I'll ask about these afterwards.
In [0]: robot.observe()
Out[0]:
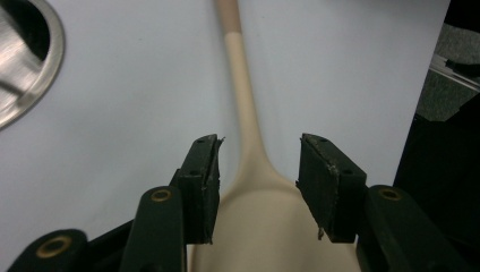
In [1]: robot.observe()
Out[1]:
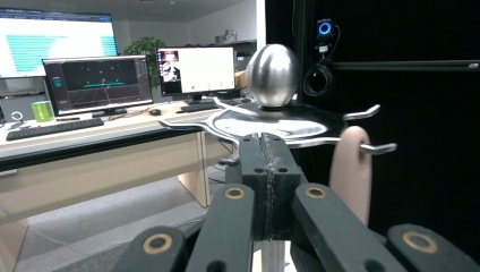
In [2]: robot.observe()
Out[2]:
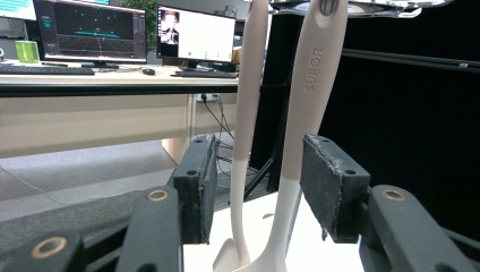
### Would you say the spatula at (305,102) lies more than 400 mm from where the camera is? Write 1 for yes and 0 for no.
0

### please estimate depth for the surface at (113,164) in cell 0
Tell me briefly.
Roughly 155 mm.

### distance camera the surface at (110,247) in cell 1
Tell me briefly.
I'd estimate 1516 mm.

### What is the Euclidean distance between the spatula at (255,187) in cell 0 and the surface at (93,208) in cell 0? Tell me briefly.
Approximately 98 mm.

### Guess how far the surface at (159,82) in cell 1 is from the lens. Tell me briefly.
I'd say 1788 mm.

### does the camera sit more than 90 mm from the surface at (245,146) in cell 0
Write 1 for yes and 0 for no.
1

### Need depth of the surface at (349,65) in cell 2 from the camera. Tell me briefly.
Somewhere near 1282 mm.

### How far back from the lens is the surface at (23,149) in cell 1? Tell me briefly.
Around 867 mm.

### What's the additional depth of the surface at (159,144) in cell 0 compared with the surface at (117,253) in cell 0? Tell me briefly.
The surface at (159,144) in cell 0 is 98 mm farther back.

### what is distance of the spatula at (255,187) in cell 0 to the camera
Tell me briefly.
The depth is 155 mm.

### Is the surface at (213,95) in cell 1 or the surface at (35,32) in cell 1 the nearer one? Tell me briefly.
Closer: the surface at (213,95) in cell 1

